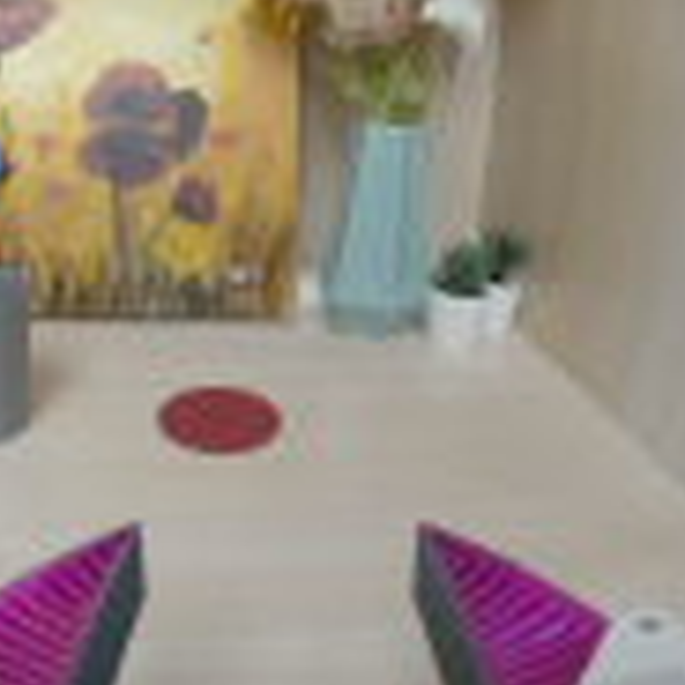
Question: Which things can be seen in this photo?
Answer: There is a flower painting, a pale teal vase with flowers, two small plants in white pots, a flat dark red disc, part of a grey object and two gripper fingers on or above a light wooden surface.

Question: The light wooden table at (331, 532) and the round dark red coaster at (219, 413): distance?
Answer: Best guess: 149 millimeters.

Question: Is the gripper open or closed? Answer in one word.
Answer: Open

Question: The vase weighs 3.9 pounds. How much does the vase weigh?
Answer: The vase weighs 3.9 pounds.

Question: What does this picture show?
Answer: It shows a gripper's view of a light wooden surface with a flat red disc on it, and a painting, a vase and small plants at the back.

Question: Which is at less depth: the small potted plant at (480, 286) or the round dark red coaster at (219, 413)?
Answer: I'd say the round dark red coaster.

